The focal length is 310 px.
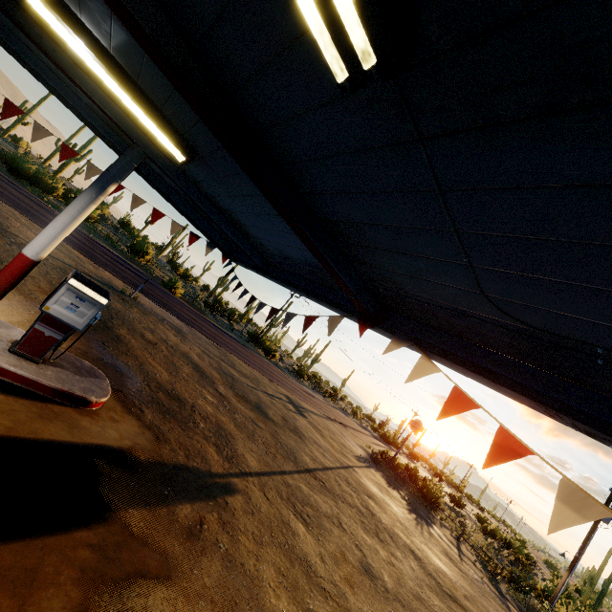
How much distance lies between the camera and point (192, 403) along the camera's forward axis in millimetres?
8883

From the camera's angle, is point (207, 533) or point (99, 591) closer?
point (99, 591)

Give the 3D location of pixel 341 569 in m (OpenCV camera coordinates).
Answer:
(0.80, 5.88, 6.83)

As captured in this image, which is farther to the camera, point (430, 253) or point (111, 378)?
point (111, 378)

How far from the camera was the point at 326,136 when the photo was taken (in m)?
2.06

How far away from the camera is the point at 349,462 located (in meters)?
16.6

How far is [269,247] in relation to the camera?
19.0ft

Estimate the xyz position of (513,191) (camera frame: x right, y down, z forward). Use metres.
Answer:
(1.00, -0.55, 1.47)

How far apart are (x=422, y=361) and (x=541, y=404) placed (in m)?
1.07

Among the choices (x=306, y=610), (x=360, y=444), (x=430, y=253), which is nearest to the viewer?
(x=430, y=253)

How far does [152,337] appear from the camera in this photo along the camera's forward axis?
11.1 meters

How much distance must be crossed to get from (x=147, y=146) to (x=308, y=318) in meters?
4.04

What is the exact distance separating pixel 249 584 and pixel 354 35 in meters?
6.32

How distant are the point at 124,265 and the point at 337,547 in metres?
19.7

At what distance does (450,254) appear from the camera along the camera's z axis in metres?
2.20

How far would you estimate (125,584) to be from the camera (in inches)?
133

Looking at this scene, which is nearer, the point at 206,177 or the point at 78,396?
the point at 206,177

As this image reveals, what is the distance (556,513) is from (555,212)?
1.99 meters

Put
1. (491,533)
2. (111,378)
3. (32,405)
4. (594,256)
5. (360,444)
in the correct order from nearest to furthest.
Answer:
(594,256) → (32,405) → (111,378) → (360,444) → (491,533)

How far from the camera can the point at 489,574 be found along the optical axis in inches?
681

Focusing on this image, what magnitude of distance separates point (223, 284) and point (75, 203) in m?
45.9

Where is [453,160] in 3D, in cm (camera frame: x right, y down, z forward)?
(75, -74, 155)

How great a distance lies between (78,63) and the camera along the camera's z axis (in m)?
4.43
